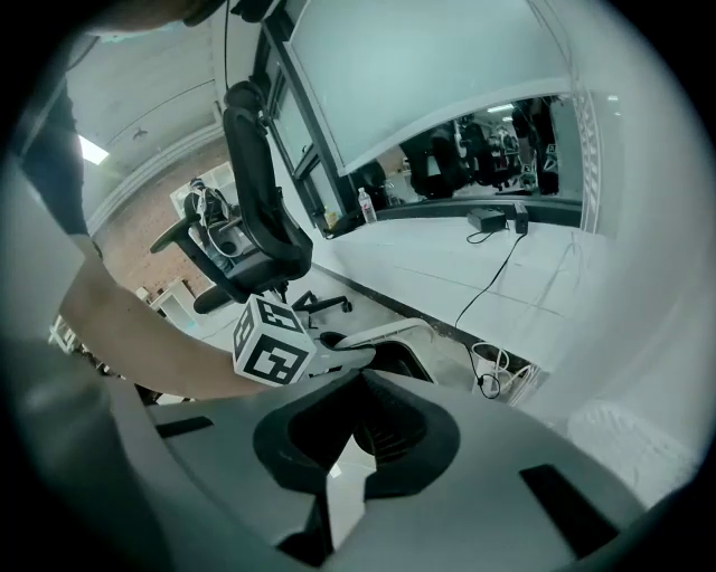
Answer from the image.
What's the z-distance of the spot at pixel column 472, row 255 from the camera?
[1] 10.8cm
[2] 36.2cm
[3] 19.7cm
2
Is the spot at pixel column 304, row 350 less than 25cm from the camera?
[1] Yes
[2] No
1
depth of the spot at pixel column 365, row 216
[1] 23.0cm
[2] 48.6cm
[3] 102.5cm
3
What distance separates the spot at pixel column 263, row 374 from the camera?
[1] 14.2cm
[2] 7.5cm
1
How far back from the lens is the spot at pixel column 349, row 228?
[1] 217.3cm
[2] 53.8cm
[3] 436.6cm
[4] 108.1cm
4
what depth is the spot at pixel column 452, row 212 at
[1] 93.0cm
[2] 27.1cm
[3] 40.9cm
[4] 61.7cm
4
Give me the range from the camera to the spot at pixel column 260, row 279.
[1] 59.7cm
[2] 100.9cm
1
